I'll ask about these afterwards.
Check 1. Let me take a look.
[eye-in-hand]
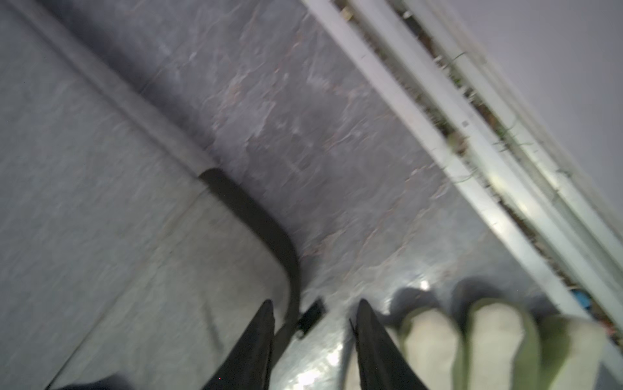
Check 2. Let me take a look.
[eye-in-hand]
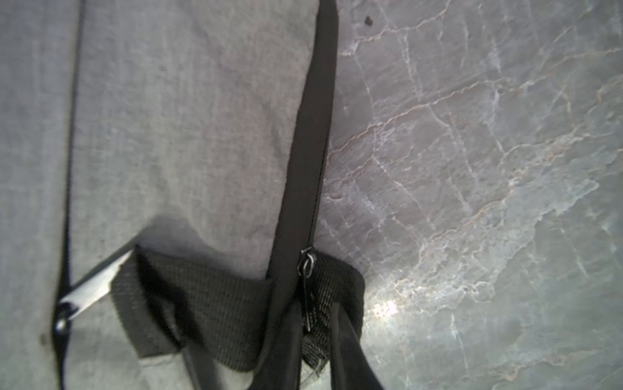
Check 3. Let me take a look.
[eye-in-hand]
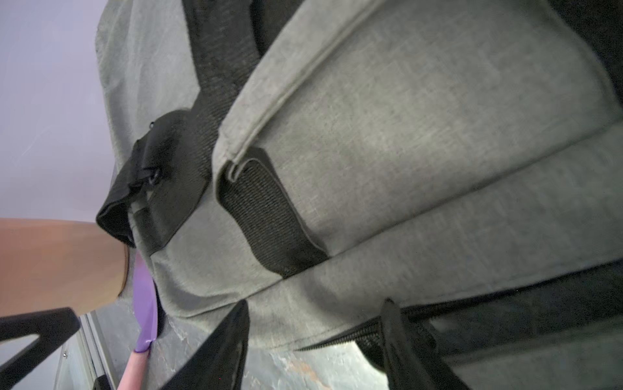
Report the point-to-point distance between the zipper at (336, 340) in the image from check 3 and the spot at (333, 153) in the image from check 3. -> ~0.082 m
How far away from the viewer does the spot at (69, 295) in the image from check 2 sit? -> 0.078 m or so.
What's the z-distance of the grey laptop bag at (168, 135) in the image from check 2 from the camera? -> Depth: 0.074 m.
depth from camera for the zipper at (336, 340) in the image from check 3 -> The depth is 0.103 m.
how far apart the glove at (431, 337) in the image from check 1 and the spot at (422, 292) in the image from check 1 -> roughly 0.020 m
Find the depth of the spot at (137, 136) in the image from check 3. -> I'd estimate 0.192 m.
